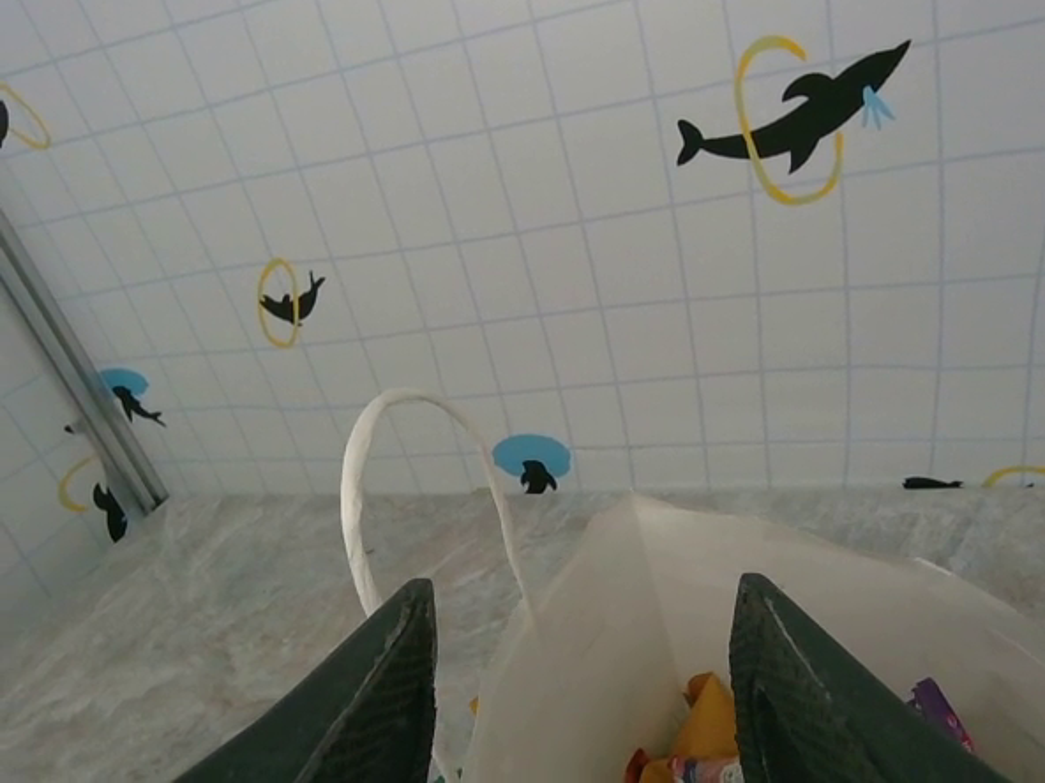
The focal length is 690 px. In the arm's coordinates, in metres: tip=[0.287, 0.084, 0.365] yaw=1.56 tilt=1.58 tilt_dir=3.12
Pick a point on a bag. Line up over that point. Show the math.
Bag: pixel (597, 655)
Going straight down, the gripper lands: below the image
Error right in the image ~ -0.028 m
Error up in the image ~ 0.128 m
Image right, in the arm's axes = (cos(yaw), sin(yaw)) = (cos(1.56), sin(1.56)) = (0.011, 1.000)
Image up, in the arm's axes = (-sin(yaw), cos(yaw)) = (-1.000, 0.011)
Move = error right * image right + error up * image up = -0.028 * (0.011, 1.000) + 0.128 * (-1.000, 0.011) = (-0.128, -0.027) m
Target = tip + move = (0.287, 0.084) + (-0.128, -0.027) = (0.159, 0.057) m
Distance to move = sqrt((-0.128)**2 + (-0.027)**2) = 0.131 m
Lined up before moving (within 0.02 m)? 0.131 >= 0.02, so no
